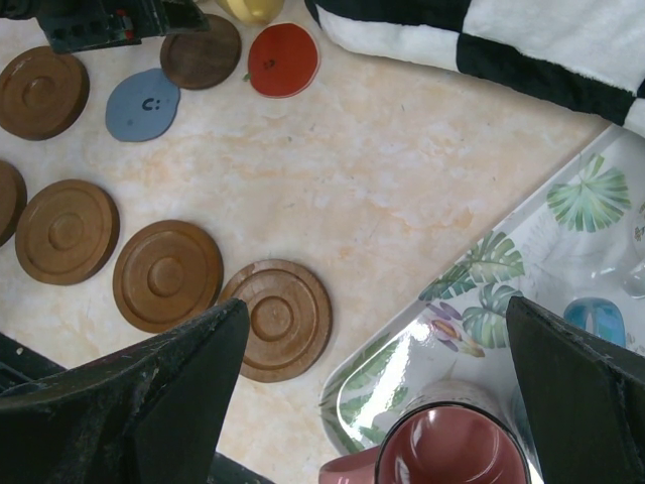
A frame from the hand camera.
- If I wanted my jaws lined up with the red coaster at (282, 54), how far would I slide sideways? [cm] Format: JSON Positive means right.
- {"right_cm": -10.5}
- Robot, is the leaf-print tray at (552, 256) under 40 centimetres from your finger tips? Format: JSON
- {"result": true}
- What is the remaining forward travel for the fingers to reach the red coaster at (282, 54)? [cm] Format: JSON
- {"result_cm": 36.3}
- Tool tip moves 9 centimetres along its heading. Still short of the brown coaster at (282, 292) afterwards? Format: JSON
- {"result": true}
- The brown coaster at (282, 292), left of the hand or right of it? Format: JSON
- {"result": "left"}
